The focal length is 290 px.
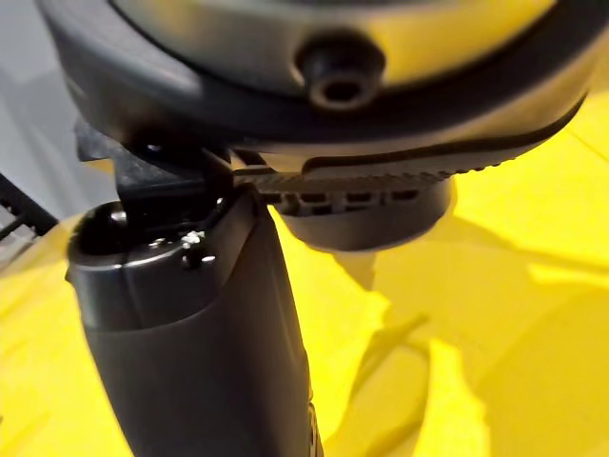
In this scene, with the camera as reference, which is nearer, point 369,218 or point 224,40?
point 224,40

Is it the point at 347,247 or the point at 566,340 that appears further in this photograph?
the point at 347,247

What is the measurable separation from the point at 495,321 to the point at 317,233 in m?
0.084

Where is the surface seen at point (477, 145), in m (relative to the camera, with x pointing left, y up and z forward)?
(-0.038, 0.020, 0.065)

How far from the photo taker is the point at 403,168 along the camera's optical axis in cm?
7.0

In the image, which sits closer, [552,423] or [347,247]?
[552,423]

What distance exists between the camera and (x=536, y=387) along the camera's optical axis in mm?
97

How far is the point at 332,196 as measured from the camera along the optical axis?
9.2cm

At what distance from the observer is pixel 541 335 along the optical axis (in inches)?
4.19

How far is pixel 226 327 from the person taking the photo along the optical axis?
53 mm

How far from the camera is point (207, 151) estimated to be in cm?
6.0

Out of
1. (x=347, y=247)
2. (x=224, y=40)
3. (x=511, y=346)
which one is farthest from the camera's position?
(x=347, y=247)

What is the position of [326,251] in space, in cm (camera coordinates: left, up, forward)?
(-0.9, -1.1, 16.1)

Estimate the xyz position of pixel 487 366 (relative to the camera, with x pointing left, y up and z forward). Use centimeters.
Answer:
(-6.5, -4.9, 10.6)

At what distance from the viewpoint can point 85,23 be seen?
0.051 meters

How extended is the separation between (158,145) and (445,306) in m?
0.124

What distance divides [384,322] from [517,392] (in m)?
0.052

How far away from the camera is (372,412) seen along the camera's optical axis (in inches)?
4.35

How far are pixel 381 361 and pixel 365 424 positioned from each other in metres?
0.024

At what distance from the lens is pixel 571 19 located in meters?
0.049

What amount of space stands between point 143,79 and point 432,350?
0.128m

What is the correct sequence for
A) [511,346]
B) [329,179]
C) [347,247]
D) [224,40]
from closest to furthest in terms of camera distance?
[224,40] → [329,179] → [511,346] → [347,247]

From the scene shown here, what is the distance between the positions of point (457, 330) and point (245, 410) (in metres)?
0.094
